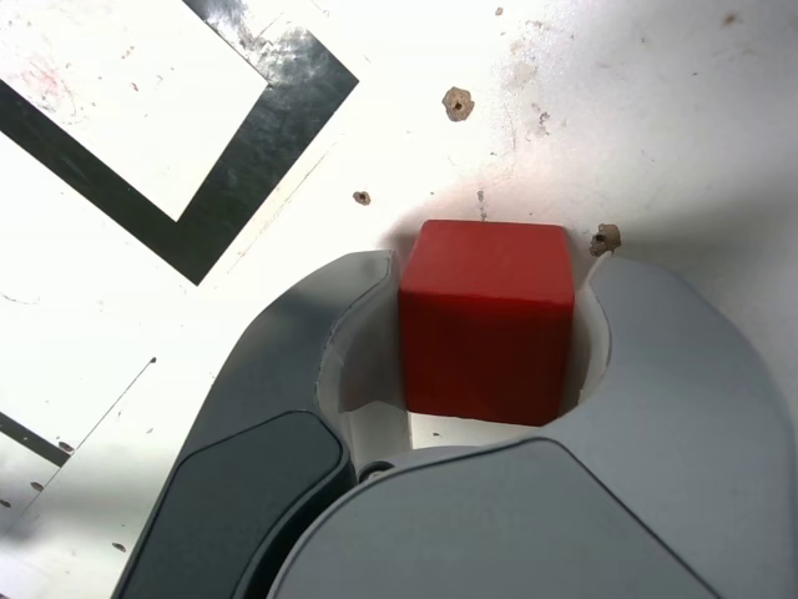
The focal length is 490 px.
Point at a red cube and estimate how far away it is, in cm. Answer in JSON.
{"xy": [486, 290], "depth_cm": 10.8}
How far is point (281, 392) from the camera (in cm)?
7.9
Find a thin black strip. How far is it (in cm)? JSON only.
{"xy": [312, 84], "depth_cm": 13.0}
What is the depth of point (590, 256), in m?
0.140
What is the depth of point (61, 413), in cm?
24.8
